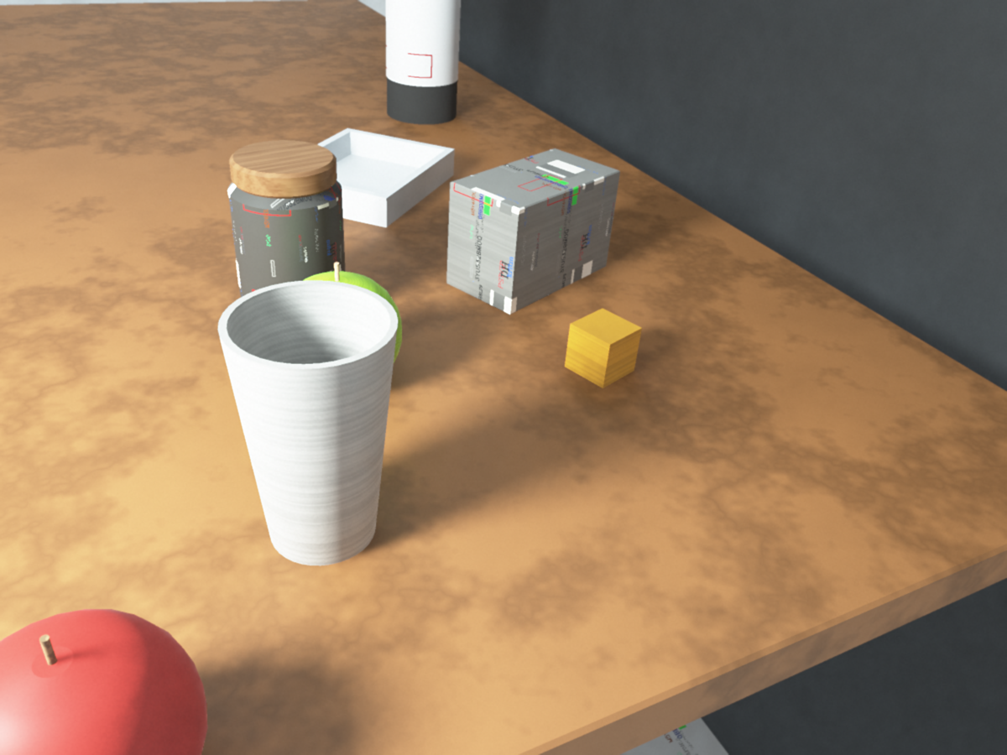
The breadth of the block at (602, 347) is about 0.05 m.
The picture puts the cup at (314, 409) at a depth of 0.31 m.
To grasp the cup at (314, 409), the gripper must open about 0.06 m.
